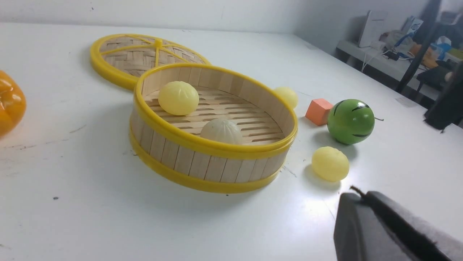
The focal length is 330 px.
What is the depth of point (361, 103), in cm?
54.3
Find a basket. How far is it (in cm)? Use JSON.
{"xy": [211, 166], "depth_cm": 36.4}
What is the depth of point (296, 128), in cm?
43.2
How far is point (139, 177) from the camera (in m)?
0.373
